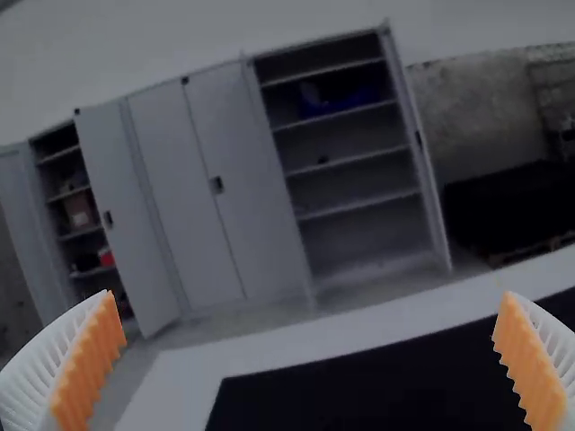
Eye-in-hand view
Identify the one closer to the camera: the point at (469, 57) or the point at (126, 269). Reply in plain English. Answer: The point at (126, 269) is the nearer one.
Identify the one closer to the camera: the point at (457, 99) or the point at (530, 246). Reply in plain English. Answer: The point at (530, 246) is the nearer one.
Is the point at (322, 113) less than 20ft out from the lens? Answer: Yep.
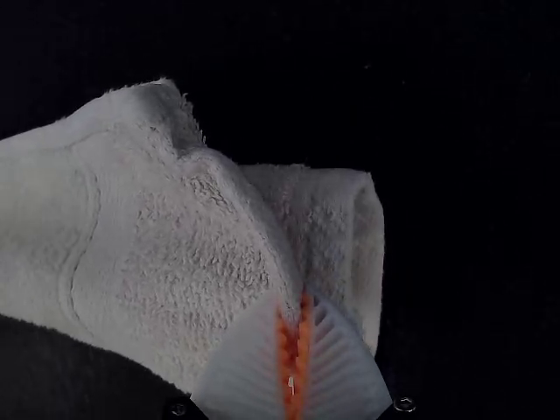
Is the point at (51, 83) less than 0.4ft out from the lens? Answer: Nope.
